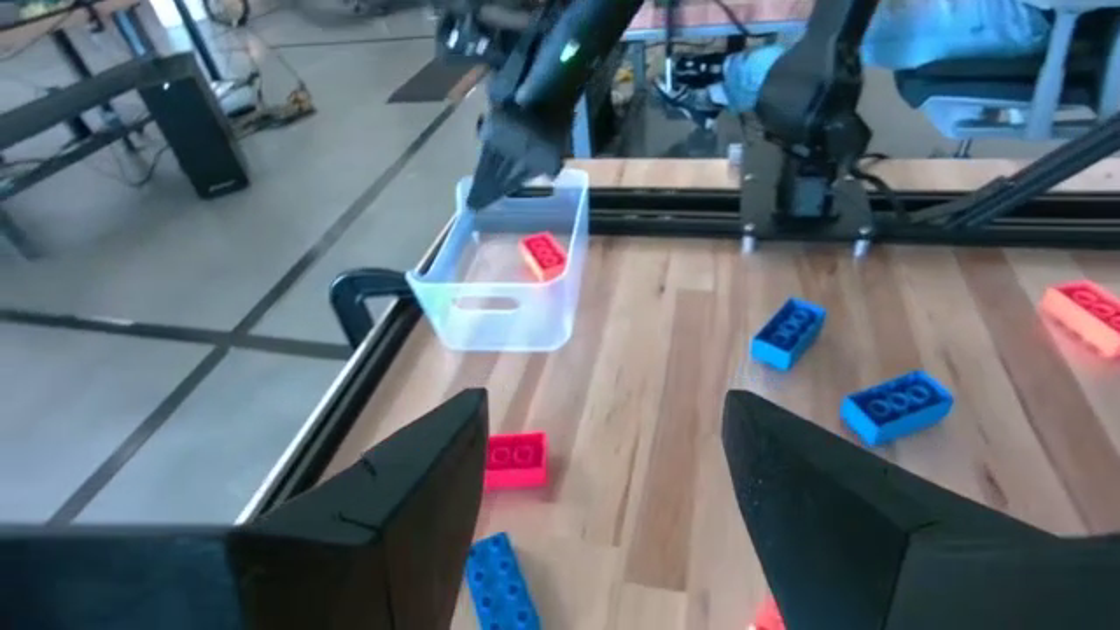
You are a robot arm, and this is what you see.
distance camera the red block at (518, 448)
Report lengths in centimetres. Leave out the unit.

39.9

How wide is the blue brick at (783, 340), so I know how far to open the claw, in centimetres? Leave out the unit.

3.7

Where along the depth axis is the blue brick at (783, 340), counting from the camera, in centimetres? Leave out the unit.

45.1

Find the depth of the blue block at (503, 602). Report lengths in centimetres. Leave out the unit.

32.1

